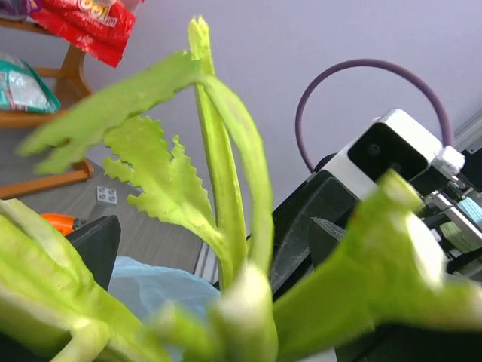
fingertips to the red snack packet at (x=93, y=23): 44.9 cm
